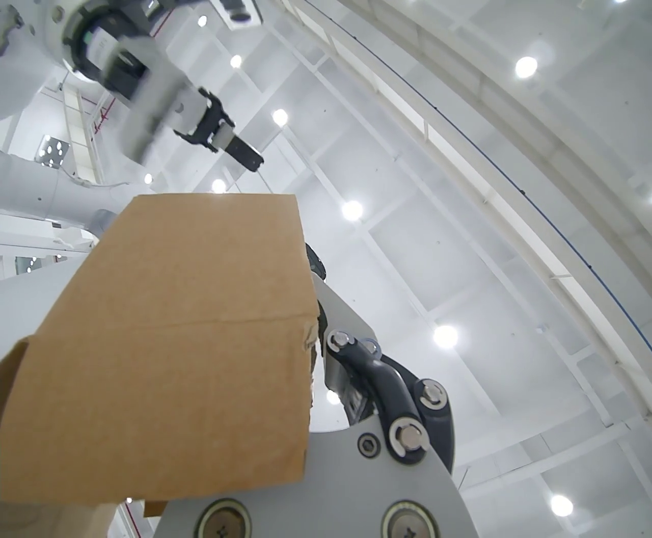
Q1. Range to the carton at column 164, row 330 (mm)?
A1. 59 millimeters

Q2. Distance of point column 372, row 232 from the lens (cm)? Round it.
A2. 514 centimeters

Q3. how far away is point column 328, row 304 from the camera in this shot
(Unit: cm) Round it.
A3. 10 centimeters

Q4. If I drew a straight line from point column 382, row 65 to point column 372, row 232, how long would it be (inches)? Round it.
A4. 115 inches

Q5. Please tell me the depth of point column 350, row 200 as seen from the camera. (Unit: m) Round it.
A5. 5.42 meters

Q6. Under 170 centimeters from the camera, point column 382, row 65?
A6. no

